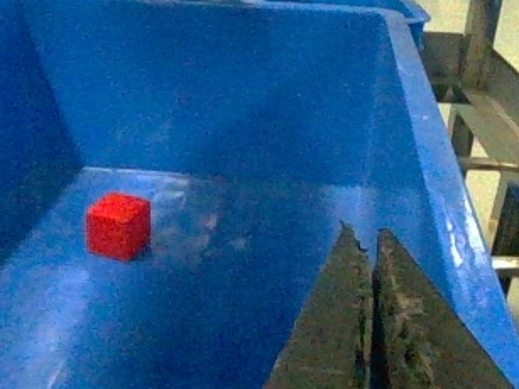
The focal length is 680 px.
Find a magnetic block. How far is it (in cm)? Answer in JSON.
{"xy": [120, 225], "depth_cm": 50.2}
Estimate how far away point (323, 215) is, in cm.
59.1
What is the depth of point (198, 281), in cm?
50.0
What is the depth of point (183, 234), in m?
0.553
